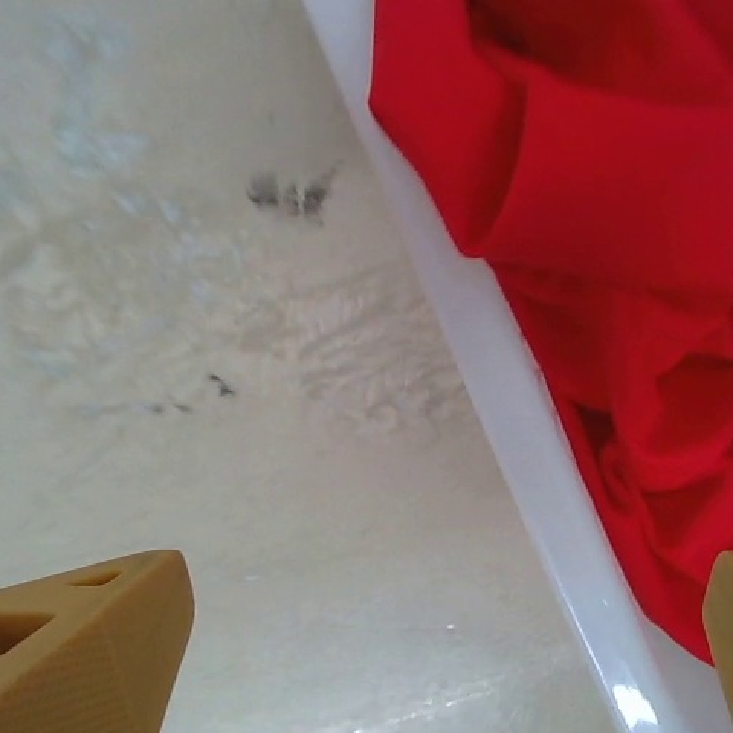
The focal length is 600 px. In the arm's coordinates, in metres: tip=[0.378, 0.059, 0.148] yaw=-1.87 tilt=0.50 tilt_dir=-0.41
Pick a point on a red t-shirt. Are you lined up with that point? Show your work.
Red t-shirt: at (692, 229)
Going straight down, the gripper lands at: (429, 463)
Error right in the image ≈ 0.049 m
Error up in the image ≈ 0.060 m
Image right, in the arm's axes = (cos(yaw), sin(yaw)) = (cos(-1.87), sin(-1.87)) = (-0.295, -0.956)
Image up, in the arm's axes = (-sin(yaw), cos(yaw)) = (0.956, -0.295)
Move = error right × image right + error up × image up = 0.049 × (-0.295, -0.956) + 0.060 × (0.956, -0.295) = (0.043, -0.065) m
Goal = tip + move = (0.378, 0.059) + (0.043, -0.065) = (0.421, -0.006) m
Distance to move = √(0.043² + (-0.065)²) = 0.078 m
Lined up (within 0.02 m)? 0.078 ≥ 0.02, so no
